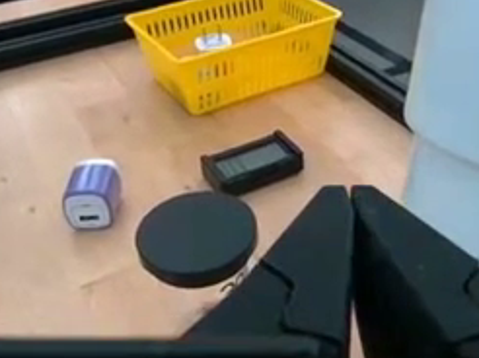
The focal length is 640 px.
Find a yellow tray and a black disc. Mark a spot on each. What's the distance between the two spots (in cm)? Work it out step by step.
Yellow tray: pixel (263, 18), depth ≈ 61.3 cm
Black disc: pixel (197, 228), depth ≈ 24.5 cm
Gap across the image ≈ 13.0 cm
Depth gap = 61.3 − 24.5 = 36.8 cm
Distance = √(gap across the image² + depth gap²) = √(13.0² + 36.8²) = 39.0 cm
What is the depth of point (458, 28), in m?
0.251
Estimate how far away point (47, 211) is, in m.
0.412
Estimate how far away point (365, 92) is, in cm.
52.1
